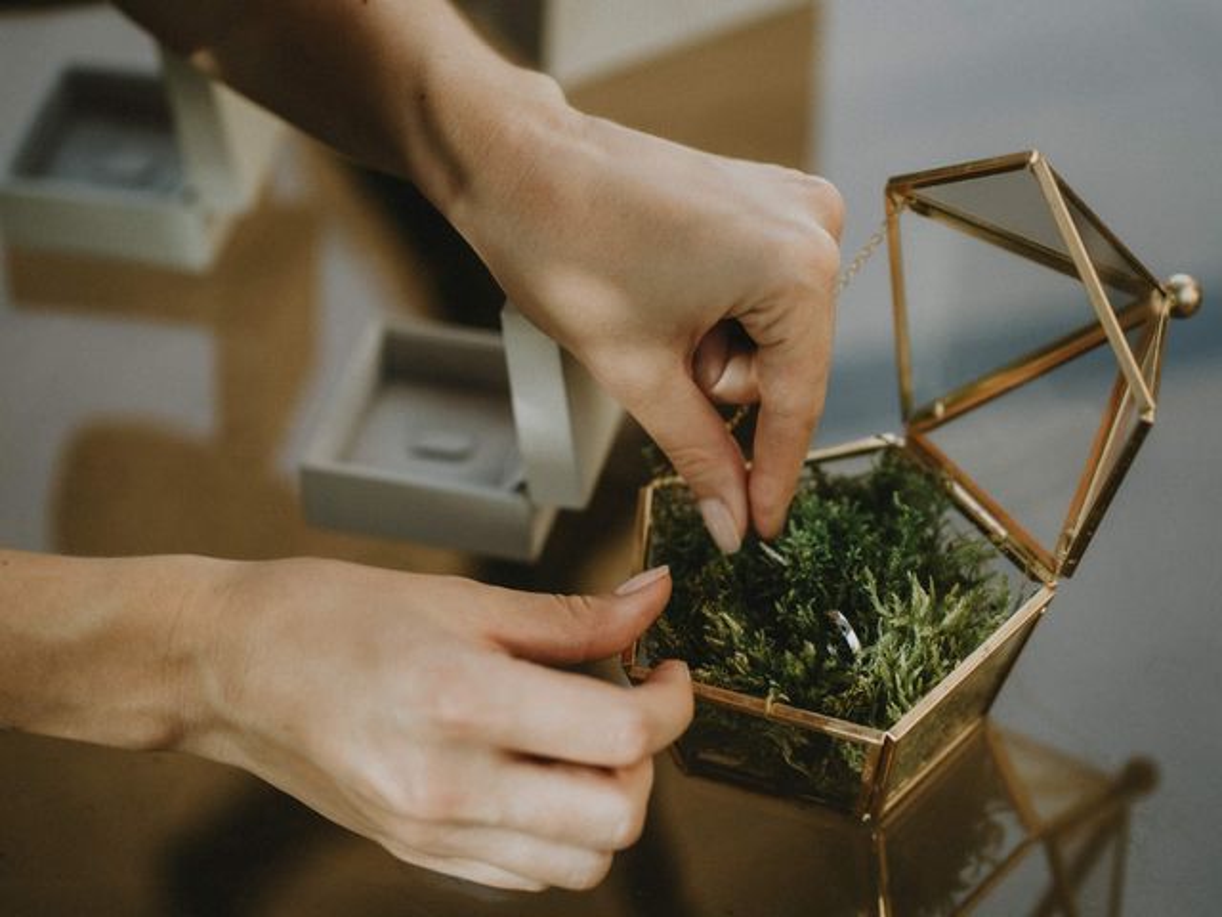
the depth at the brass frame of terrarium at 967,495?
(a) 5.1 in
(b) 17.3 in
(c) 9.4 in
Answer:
b
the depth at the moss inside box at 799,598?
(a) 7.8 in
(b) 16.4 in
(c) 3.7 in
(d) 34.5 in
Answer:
b
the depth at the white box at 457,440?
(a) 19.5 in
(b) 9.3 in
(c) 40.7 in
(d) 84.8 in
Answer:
a
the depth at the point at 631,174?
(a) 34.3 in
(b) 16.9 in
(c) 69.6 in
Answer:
b
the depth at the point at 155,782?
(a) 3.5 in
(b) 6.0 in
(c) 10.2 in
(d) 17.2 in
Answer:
d
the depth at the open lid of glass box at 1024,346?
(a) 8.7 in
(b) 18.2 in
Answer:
b
